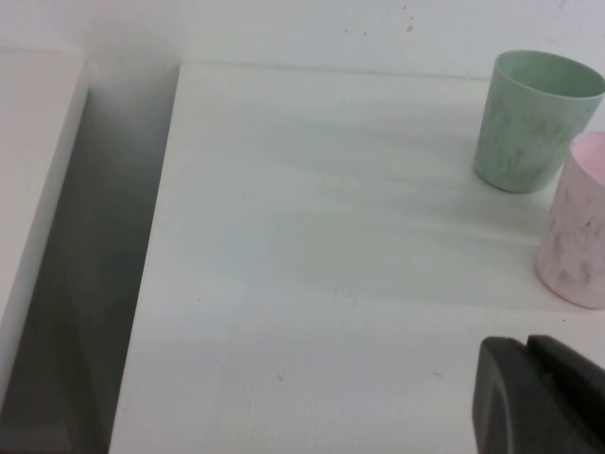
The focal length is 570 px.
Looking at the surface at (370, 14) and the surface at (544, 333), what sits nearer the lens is the surface at (544, 333).
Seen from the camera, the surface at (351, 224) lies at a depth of 15.2 in.
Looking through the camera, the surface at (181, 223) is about 14.5 in away.
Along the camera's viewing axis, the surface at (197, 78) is 21.0 in out.
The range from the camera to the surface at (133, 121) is 23.5 in.
